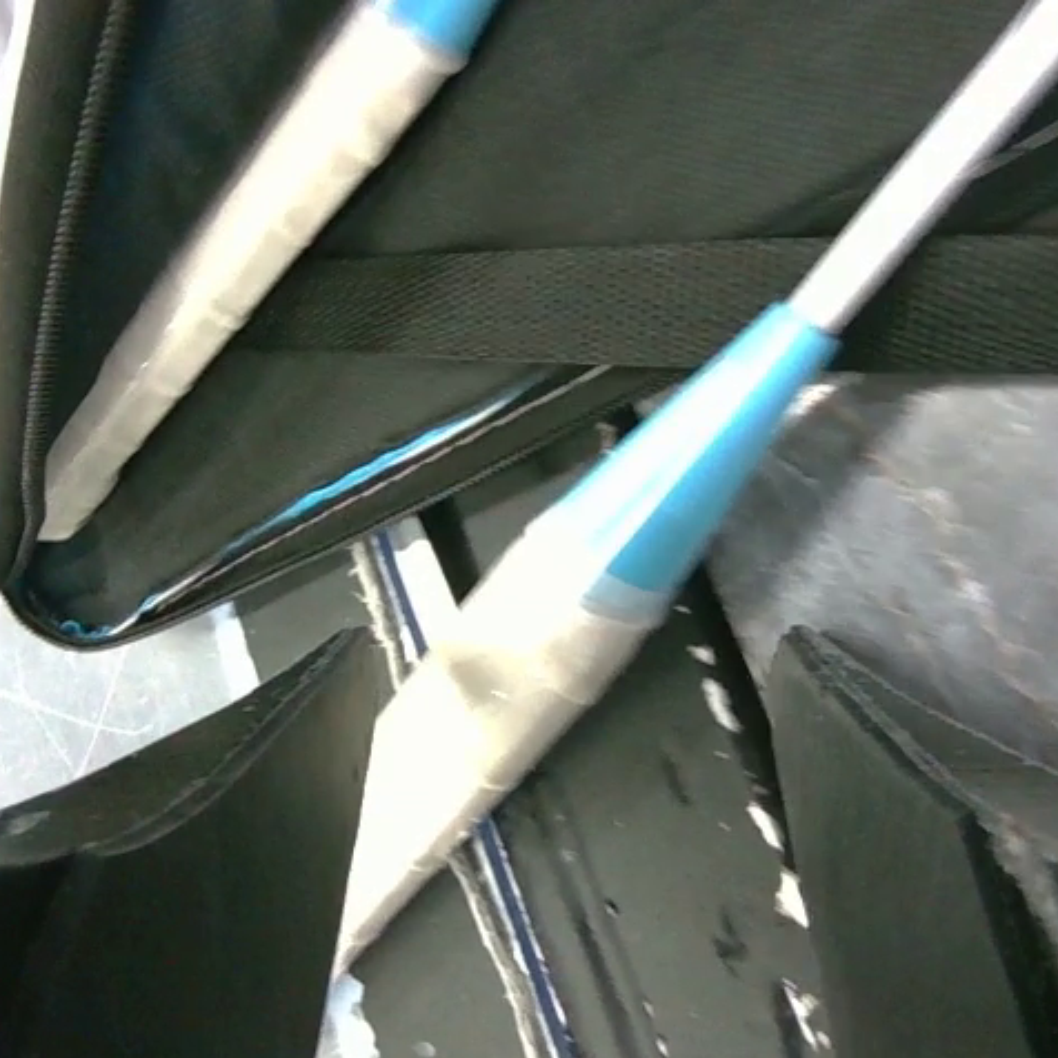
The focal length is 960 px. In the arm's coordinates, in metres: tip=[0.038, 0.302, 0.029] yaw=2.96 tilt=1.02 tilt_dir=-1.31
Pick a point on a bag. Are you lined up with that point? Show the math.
Bag: pixel (612, 194)
Spot straight below the gripper: (573, 644)
Gap right in the picture ~ -0.003 m
Gap up in the picture ~ 0.075 m
Picture right, in the arm's axes = (cos(yaw), sin(yaw)) = (cos(2.96), sin(2.96)) = (-0.984, 0.181)
Picture up, in the arm's axes = (-sin(yaw), cos(yaw)) = (-0.181, -0.984)
Move = gap right * picture right + gap up * picture up = -0.003 * (-0.984, 0.181) + 0.075 * (-0.181, -0.984) = (-0.011, -0.074) m
Target = tip + move = (0.038, 0.302) + (-0.011, -0.074) = (0.027, 0.228) m
Length of the move = sqrt((-0.011)**2 + (-0.074)**2) = 0.075 m
Lined up (within 0.02 m)? 0.075 >= 0.02, so no
